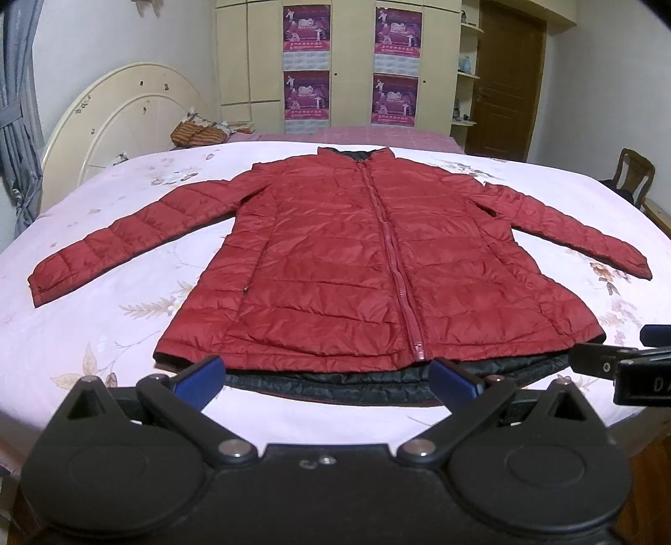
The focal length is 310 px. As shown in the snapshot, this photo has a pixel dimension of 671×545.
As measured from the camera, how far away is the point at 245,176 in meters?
0.578

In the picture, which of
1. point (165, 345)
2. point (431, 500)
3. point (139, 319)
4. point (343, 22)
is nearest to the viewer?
point (431, 500)

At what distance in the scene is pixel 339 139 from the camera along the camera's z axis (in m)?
1.757

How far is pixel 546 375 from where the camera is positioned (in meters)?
0.241

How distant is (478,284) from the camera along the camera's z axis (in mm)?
342

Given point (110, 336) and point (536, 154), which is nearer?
point (110, 336)

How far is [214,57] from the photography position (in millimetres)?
1883

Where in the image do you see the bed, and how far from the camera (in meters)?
[105,319], 0.303 meters

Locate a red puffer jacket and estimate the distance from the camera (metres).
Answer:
[348,268], 0.353 metres

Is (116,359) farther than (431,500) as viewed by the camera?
Yes

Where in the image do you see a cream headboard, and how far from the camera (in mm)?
(113,126), 1062 mm

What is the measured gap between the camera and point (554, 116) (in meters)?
2.160

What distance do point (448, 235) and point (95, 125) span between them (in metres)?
1.408

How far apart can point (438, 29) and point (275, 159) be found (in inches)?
85.76

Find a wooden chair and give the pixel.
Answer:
(635, 172)

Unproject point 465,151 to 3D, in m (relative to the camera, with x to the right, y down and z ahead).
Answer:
(1.369, -1.281, 2.719)

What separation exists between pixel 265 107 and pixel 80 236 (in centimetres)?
224.3

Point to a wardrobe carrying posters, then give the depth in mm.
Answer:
(308, 63), 2016 mm

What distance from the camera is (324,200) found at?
500mm

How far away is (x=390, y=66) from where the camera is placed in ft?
6.549

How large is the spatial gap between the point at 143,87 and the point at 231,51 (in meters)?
1.115

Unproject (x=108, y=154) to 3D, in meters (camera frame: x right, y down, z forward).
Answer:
(-0.981, -0.565, 1.074)
